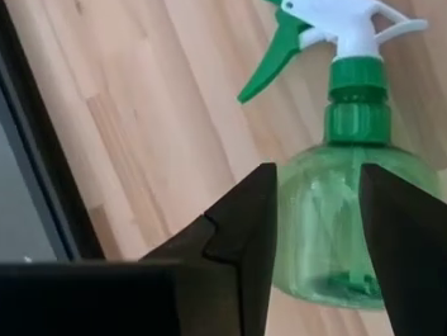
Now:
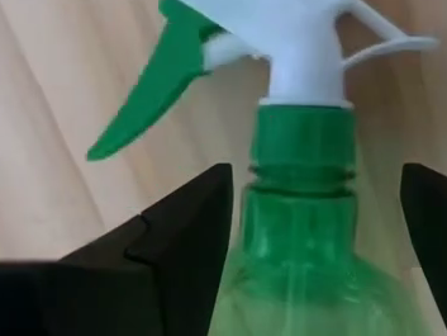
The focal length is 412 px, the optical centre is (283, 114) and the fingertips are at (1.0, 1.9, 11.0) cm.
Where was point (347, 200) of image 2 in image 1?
[385, 108]
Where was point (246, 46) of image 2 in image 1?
[323, 33]
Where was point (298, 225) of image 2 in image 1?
[358, 115]
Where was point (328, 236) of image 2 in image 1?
[375, 122]
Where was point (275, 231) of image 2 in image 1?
[345, 120]
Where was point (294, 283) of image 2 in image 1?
[358, 146]
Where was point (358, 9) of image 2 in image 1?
[383, 9]
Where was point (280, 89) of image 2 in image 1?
[343, 51]
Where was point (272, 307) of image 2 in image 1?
[345, 167]
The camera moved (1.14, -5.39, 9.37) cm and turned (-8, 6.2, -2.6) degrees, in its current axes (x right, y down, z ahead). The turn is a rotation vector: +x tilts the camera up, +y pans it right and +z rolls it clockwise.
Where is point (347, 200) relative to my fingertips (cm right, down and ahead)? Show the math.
Match in image 1: (385, 108)
Lens distortion: small
With the camera's turn undone = (385, 108) rotated by (8, -6.2, 2.6) degrees = (341, 54)
Parallax in y = 54 - 200 = -146 px
Pixels from centre = 54 - 114 = -60 px
Depth = (focal length * move down - pixels from centre * move ahead) / parallax = (412 * (-5.39) - (-60) * 9.37) / (-146) = (-2220.68 - (-562.2)) / (-146) = -1658.48 / (-146) = 11.4 cm
Right of the camera = (x - centre x) * depth / focal length = (347 - 283) * 11.4 / 412 = 1.8 cm
Down from the camera = (y - centre y) * depth / focal length = (200 - 114) * 11.4 / 412 = 2.4 cm
Offset = (right, down, depth) - fingertips = (1.8, 2.4, 11.4) - (1.0, 1.9, 11.0) = (0.8, 0.5, 0.4) cm
Between the fingers? yes
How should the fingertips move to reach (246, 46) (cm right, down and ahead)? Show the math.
Match in image 1: (323, 33)
Lens distortion: small
With the camera's turn undone = (323, 33) rotated by (8, -6.2, 2.6) degrees = (284, -27)
Parallax in y = -27 - 46 = -73 px
Pixels from centre = -27 - 114 = -141 px
Depth = (focal length * move down - pixels from centre * move ahead) / parallax = (412 * (-5.39) - (-141) * 9.37) / (-73) = (-2220.68 - (-1321.17)) / (-73) = -899.51 / (-73) = 12.3 cm
Right of the camera = (x - centre x) * depth / focal length = (246 - 283) * 12.3 / 412 = -1.1 cm
Down from the camera = (y - centre y) * depth / focal length = (46 - 114) * 12.3 / 412 = -2.0 cm
Offset = (right, down, depth) - fingertips = (-1.1, -2.0, 12.3) - (1.0, 1.9, 11.0) = (-2.1, -3.9, 1.3) cm
Between the fingers? no
